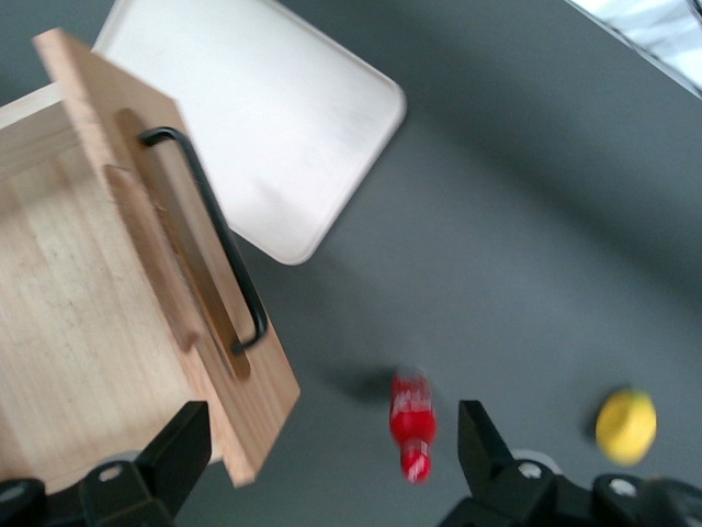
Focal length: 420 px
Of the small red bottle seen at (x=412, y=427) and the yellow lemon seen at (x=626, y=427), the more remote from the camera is the yellow lemon.
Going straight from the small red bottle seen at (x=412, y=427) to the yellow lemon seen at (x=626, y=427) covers 0.280 m.
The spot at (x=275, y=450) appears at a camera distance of 0.602 m.
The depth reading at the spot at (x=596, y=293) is 0.533 m.
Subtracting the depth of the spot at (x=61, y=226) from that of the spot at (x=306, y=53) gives 0.174 m.
